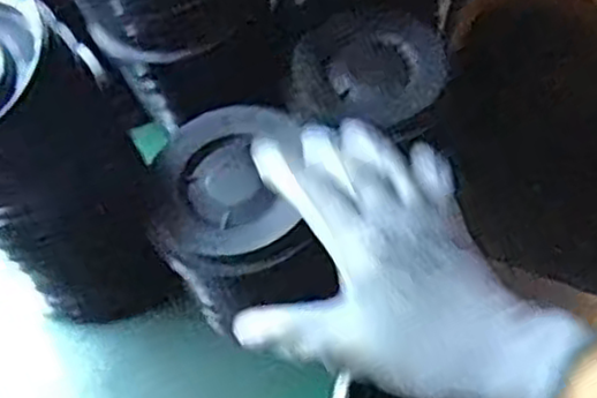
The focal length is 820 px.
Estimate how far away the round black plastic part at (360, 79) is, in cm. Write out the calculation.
Edges: (290, 72), (448, 72)
Real span: about 11.1 cm
Apparent span = 448 - 290 = 158 px
Distance = focal length * real span / apparent span = 820 * 11.1 / 158 = 57.6 cm
